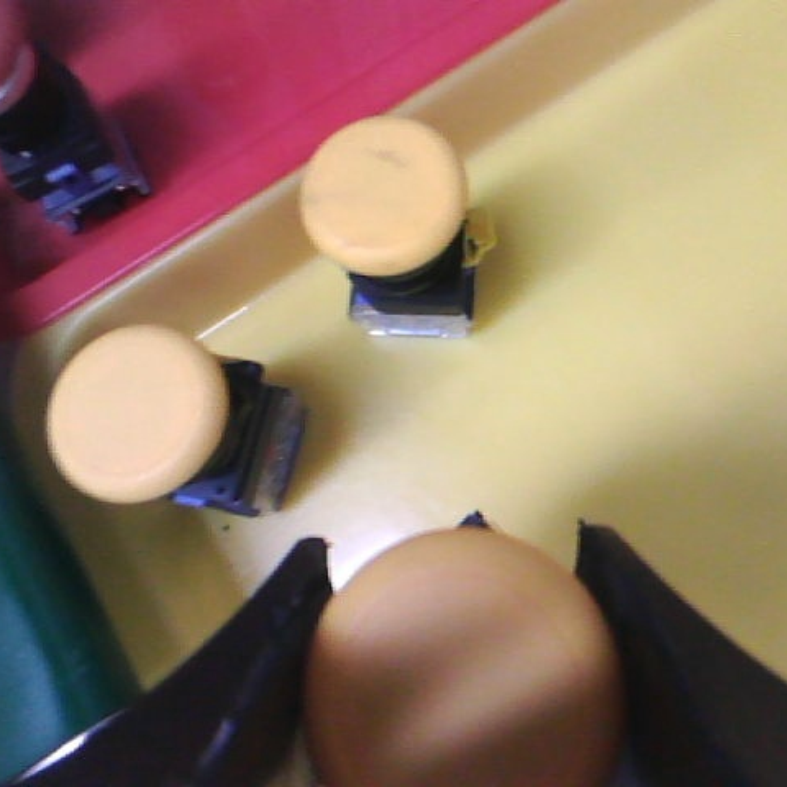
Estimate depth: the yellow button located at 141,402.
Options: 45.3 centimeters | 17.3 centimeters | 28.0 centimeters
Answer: 17.3 centimeters
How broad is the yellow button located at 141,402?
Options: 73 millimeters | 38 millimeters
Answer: 38 millimeters
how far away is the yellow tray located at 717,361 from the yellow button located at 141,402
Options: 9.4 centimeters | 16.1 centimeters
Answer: 16.1 centimeters
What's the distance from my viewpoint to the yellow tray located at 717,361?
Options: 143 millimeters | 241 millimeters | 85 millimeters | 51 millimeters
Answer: 241 millimeters
